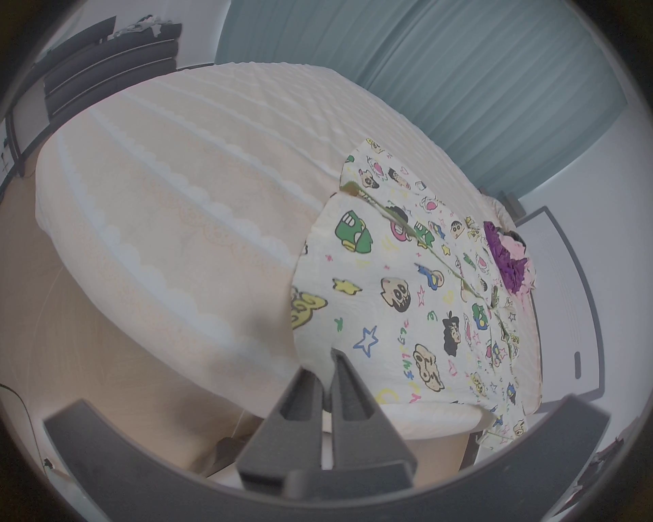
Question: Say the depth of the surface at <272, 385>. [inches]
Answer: approx. 4.3 inches

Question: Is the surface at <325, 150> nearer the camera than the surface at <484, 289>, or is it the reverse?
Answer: the surface at <325, 150>

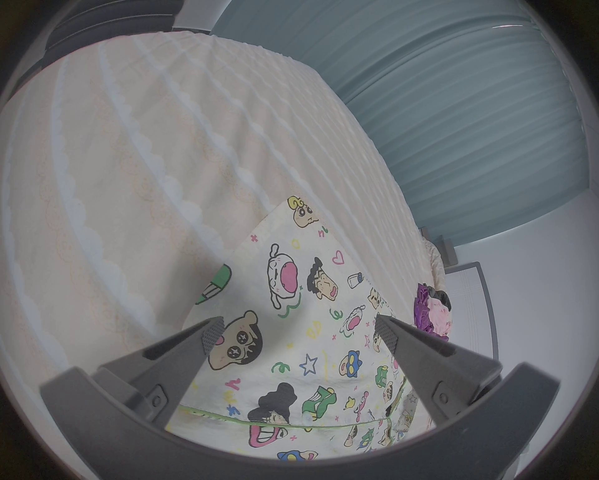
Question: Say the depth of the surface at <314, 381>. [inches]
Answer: approx. 5.5 inches

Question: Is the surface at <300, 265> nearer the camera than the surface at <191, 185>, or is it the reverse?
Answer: the surface at <191, 185>

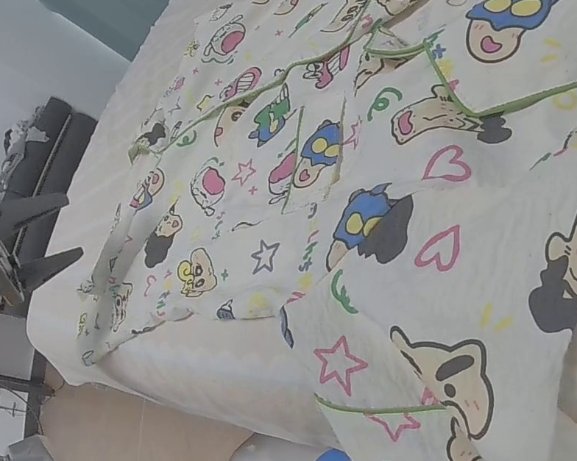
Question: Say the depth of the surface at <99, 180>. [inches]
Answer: approx. 27.5 inches

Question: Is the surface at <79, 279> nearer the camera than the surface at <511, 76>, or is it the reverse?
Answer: the surface at <511, 76>

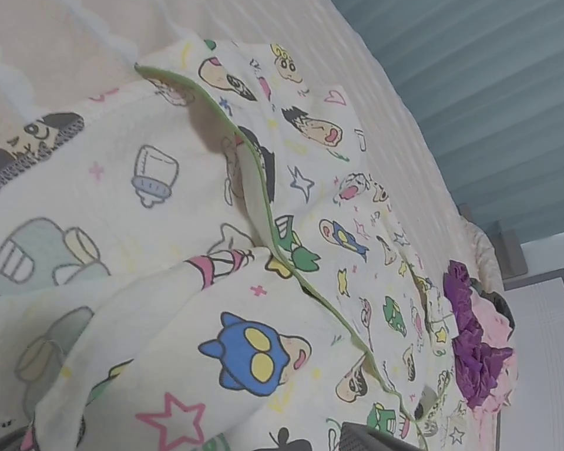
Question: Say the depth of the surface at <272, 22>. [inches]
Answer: approx. 15.7 inches

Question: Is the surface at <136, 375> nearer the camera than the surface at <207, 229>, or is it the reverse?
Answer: the surface at <136, 375>

